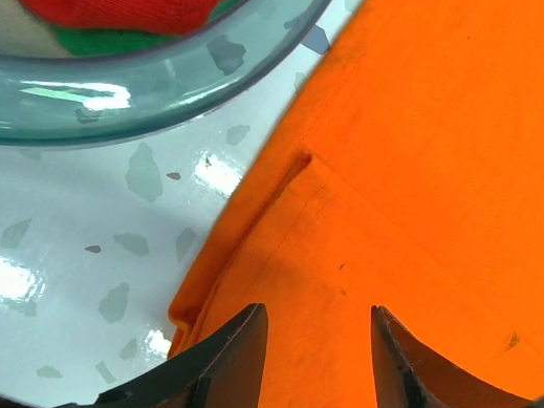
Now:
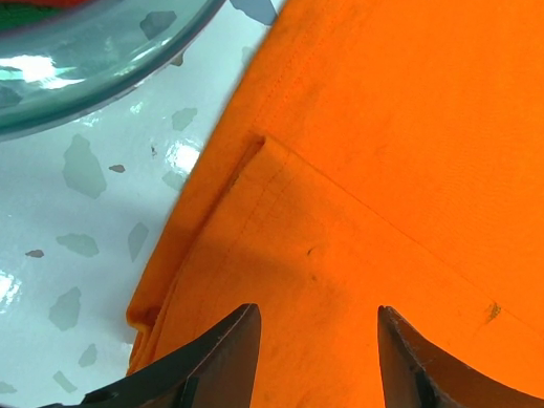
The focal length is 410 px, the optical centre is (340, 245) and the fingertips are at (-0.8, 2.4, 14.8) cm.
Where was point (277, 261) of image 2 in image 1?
[311, 273]
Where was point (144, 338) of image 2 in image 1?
[184, 335]
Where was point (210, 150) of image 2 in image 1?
[259, 164]
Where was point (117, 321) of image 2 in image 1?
[160, 317]
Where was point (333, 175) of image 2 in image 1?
[370, 196]
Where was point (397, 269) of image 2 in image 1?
[423, 290]
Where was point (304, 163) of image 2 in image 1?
[344, 182]
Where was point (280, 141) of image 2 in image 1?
[324, 160]
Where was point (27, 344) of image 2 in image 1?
[77, 333]
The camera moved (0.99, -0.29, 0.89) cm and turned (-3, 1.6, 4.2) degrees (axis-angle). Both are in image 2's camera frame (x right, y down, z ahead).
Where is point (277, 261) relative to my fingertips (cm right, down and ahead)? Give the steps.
In image 1: (311, 273)
Lens distortion: small
With the camera's turn undone = (311, 273) rotated by (3, -1.6, -4.2) degrees = (301, 254)
Disparity in x = 301 - 277 = 24 px
Pixels from centre = 301 - 340 = -39 px
Depth = (focal length * move right - pixels from centre * move ahead) / disparity = (410 * 0.99 - (-39) * 0.89) / 24 = (405.9 - (-34.71)) / 24 = 440.61 / 24 = 18.4 cm
Right of the camera = (x - centre x) * depth / focal length = (277 - 340) * 18.4 / 410 = -2.8 cm
Down from the camera = (y - centre y) * depth / focal length = (261 - 245) * 18.4 / 410 = 0.7 cm
Offset = (right, down, depth) - fingertips = (-2.8, 0.7, 18.4) - (-0.8, 2.4, 14.8) = (-2.0, -1.7, 3.6) cm
Is that point where the fingertips would close? no
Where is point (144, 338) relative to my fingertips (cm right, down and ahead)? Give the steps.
In image 1: (184, 335)
Lens distortion: small
With the camera's turn undone = (184, 335) rotated by (3, -1.6, -4.2) degrees = (179, 325)
Disparity in x = 179 - 144 = 35 px
Pixels from centre = 179 - 340 = -161 px
Depth = (focal length * move right - pixels from centre * move ahead) / disparity = (410 * 0.99 - (-161) * 0.89) / 35 = (405.9 - (-143.29)) / 35 = 549.19 / 35 = 15.7 cm
Right of the camera = (x - centre x) * depth / focal length = (144 - 340) * 15.7 / 410 = -7.5 cm
Down from the camera = (y - centre y) * depth / focal length = (338 - 245) * 15.7 / 410 = 3.6 cm
Offset = (right, down, depth) - fingertips = (-7.5, 3.6, 15.7) - (-0.8, 2.4, 14.8) = (-6.7, 1.2, 0.9) cm
Is that point where the fingertips would close? no
